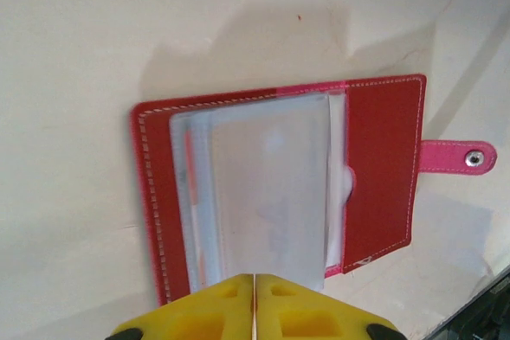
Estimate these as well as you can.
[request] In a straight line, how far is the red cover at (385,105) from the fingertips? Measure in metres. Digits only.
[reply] 0.125
